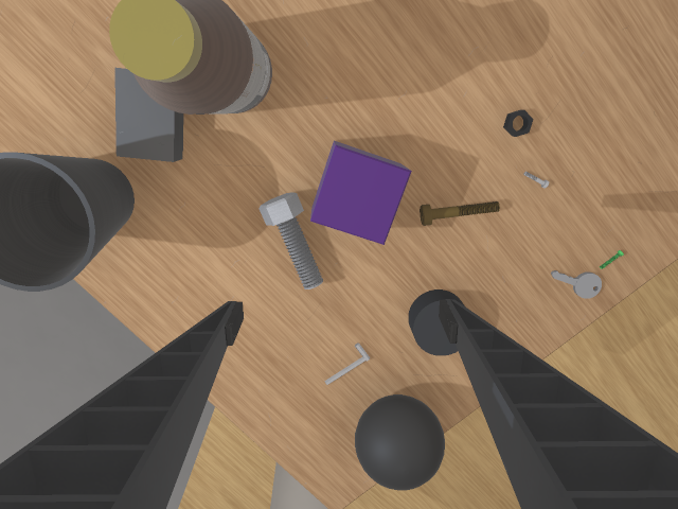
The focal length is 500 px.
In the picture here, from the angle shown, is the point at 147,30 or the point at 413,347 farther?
the point at 413,347

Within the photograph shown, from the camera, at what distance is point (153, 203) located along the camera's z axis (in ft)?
1.173

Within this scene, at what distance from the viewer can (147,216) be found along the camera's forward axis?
0.360 meters

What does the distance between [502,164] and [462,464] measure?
101.2 centimetres

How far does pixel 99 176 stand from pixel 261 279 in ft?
0.433

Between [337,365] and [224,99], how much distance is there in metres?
0.239

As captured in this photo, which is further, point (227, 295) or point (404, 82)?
point (227, 295)

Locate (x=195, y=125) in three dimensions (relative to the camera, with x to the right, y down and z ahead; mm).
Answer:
(-99, -89, 344)

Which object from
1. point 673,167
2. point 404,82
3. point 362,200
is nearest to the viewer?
point 362,200

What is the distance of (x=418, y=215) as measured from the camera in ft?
1.202

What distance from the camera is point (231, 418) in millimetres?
408

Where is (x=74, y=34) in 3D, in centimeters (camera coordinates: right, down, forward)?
(-17.3, -14.4, 32.5)

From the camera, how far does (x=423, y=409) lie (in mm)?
368

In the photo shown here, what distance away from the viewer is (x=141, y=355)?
894 mm

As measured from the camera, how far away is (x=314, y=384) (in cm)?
40.2

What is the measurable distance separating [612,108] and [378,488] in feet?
3.526

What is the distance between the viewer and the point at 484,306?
15.28 inches

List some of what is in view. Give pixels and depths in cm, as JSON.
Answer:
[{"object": "bolt", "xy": [291, 233], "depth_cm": 34.8}, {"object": "cube", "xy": [359, 193], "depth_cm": 31.0}, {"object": "cup", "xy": [56, 216], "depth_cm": 34.4}, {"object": "cylinder", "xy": [430, 322], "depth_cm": 36.6}, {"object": "bottle", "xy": [183, 50], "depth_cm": 18.0}, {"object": "block", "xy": [144, 123], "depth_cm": 32.1}]
